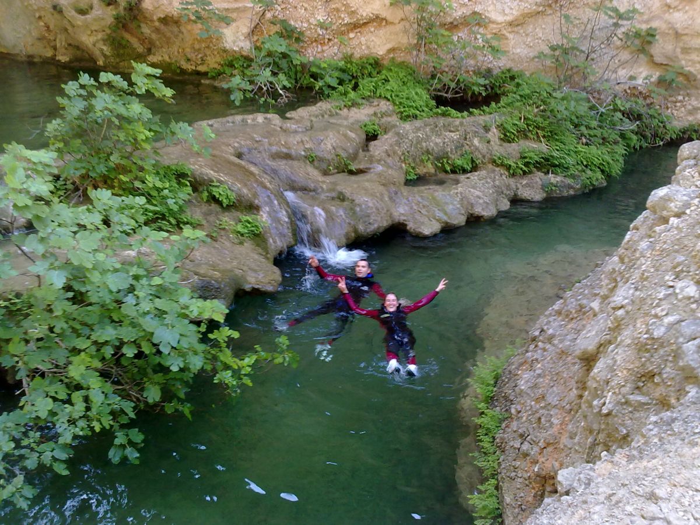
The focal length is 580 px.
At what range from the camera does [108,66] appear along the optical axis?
665 inches

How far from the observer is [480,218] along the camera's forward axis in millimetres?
10938

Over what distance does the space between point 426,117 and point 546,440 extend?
9.98 meters

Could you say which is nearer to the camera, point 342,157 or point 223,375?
point 223,375

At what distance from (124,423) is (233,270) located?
2.45 meters

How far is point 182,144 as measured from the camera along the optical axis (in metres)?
9.20

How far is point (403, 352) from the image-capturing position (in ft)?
22.3

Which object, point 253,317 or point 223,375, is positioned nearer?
point 223,375

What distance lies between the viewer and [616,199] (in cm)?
1227

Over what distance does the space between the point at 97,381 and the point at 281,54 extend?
12.5 meters

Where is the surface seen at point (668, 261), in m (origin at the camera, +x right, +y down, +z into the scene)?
(2.11, -0.01, 3.84)

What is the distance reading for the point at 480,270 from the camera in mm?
9109

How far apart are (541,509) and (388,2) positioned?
14.4 meters

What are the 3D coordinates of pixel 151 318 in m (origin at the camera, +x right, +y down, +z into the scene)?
(-1.58, 0.44, 4.61)

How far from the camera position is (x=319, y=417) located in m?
5.84

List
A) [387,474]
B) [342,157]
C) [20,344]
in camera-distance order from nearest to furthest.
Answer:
1. [20,344]
2. [387,474]
3. [342,157]

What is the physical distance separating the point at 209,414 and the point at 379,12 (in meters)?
12.7

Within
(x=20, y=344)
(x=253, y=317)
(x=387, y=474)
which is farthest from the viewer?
(x=253, y=317)

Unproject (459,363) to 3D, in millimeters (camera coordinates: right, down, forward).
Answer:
(1278, 1176, 6750)

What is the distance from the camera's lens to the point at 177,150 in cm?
900

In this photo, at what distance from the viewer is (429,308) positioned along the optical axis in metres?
7.90

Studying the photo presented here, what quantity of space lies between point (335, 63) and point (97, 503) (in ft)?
40.7

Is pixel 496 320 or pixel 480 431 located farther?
pixel 496 320
